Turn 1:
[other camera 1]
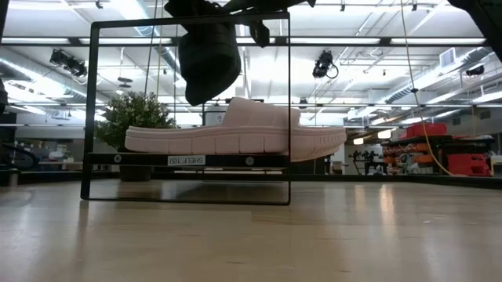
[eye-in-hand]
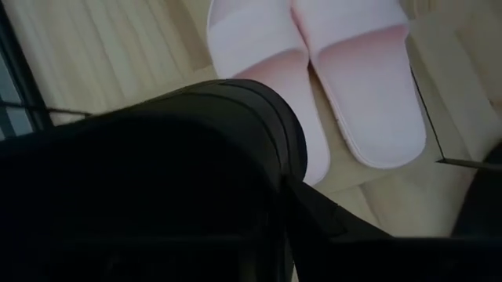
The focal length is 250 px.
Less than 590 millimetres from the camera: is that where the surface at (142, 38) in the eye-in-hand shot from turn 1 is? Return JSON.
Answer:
{"estimate": true}
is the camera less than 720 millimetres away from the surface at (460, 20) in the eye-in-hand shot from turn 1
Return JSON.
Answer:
{"estimate": true}
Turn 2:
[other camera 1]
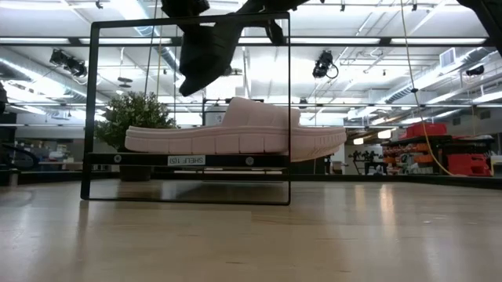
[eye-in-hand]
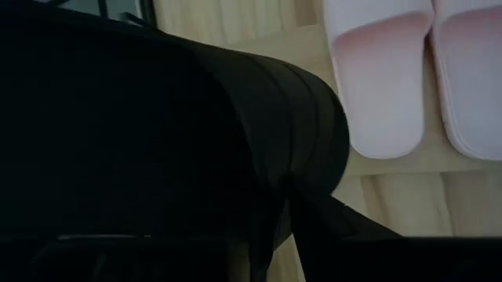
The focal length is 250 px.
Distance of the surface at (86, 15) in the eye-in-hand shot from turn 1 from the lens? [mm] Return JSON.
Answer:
{"estimate_mm": 397}
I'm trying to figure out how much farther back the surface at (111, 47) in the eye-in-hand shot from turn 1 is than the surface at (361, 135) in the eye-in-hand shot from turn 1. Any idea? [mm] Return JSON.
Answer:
{"estimate_mm": 133}
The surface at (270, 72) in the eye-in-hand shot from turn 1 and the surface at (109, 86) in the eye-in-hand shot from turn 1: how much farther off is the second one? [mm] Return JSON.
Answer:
{"estimate_mm": 132}
